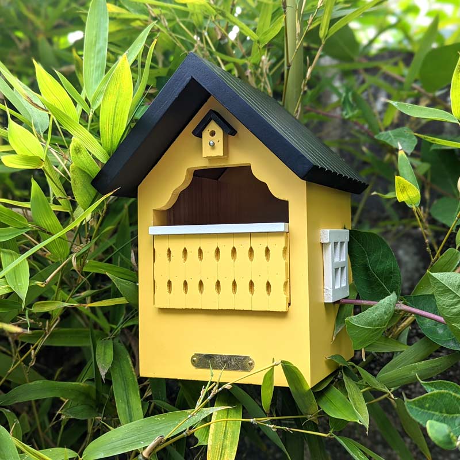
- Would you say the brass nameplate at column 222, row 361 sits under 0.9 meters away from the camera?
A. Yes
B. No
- A
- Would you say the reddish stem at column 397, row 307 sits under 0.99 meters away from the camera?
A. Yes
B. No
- A
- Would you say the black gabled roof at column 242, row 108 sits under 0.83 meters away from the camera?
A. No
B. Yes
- B
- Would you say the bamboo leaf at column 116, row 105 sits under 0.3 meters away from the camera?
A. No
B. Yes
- A
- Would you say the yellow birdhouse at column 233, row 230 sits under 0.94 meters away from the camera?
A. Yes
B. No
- A
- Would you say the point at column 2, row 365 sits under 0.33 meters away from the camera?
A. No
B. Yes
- A
